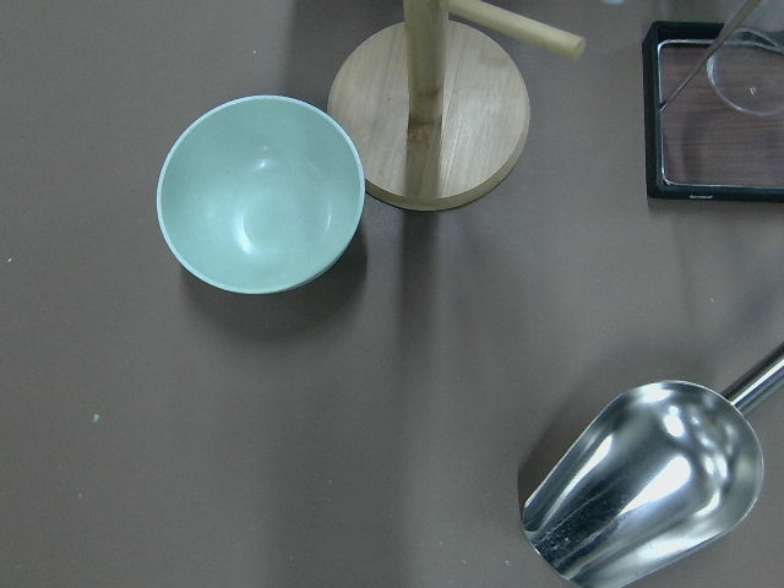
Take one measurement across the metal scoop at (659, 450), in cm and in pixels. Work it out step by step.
True size ≈ 9.9 cm
Edges: (629, 390), (706, 543)
Apparent size = √((706 - 629)² + (543 - 390)²) = 171 px
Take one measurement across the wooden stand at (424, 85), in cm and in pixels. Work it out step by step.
True size ≈ 14.6 cm
Edges: (359, 46), (523, 144)
Apparent size = √((523 - 359)² + (144 - 46)²) = 191 px
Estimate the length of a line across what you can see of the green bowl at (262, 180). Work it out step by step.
True size ≈ 13.3 cm
Edges: (157, 194), (363, 194)
Apparent size = 363 - 157 = 206 px
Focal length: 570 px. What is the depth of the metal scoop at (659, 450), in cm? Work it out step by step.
Depth = focal length · true size / apparent size = 570 · 9.9 / 171 = 33.0 cm
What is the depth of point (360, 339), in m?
0.400
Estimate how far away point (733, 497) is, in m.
0.333
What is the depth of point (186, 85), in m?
0.446
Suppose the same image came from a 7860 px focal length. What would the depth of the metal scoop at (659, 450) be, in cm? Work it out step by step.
Depth = focal length · true size / apparent size = 7860 · 9.9 / 171 = 455.1 cm
